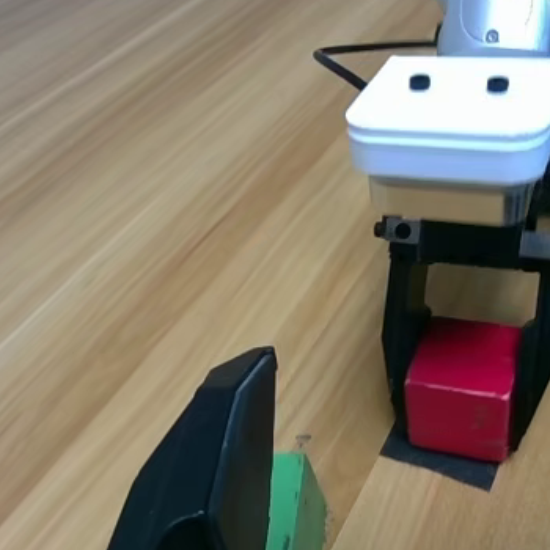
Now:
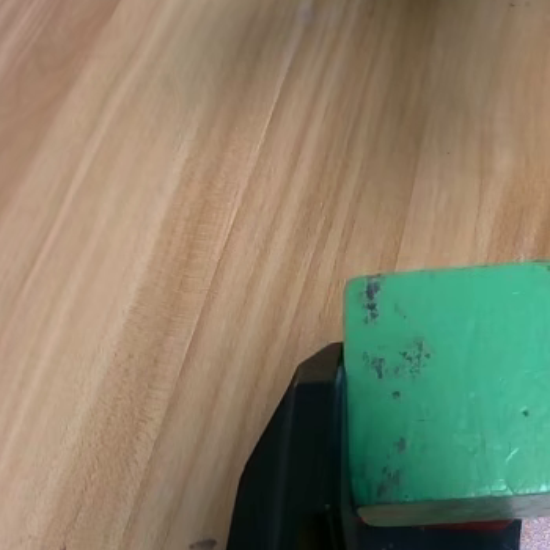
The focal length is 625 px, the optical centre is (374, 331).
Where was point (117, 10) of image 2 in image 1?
[315, 164]
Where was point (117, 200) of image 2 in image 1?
[294, 259]
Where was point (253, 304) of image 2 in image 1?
[363, 319]
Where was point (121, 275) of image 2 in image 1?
[289, 297]
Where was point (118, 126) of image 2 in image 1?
[303, 222]
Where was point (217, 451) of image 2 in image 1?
[324, 392]
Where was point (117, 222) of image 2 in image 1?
[292, 270]
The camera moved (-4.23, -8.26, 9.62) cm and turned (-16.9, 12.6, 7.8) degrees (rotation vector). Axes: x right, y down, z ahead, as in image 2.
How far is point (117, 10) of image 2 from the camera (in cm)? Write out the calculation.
Same point in image 1: (315, 164)
Lens distortion: small
With the camera's turn undone = (315, 164) rotated by (16.9, -12.6, -7.8) degrees = (110, -51)
Parallax in y = -51 - 10 = -61 px
Pixels from centre = -51 - 331 = -382 px
Depth = (focal length * move down - pixels from centre * move ahead) / parallax = (625 * (-8.26) - (-382) * 9.62) / (-61) = (-5162.5 - (-3674.84)) / (-61) = -1487.66 / (-61) = 24.4 cm
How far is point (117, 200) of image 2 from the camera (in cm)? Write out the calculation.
Same point in image 1: (294, 259)
Lens distortion: small
With the camera's turn undone = (294, 259) rotated by (16.9, -12.6, -7.8) degrees = (110, 73)
Parallax in y = 73 - 200 = -127 px
Pixels from centre = 73 - 331 = -258 px
Depth = (focal length * move down - pixels from centre * move ahead) / parallax = (625 * (-8.26) - (-258) * 9.62) / (-127) = (-5162.5 - (-2481.96)) / (-127) = -2680.54 / (-127) = 21.1 cm
